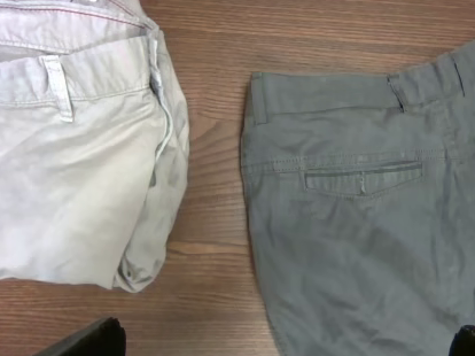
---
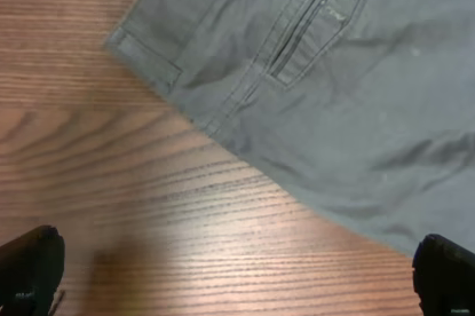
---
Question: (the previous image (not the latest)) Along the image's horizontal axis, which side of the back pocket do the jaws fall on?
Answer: left

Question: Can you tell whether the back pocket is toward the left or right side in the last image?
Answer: right

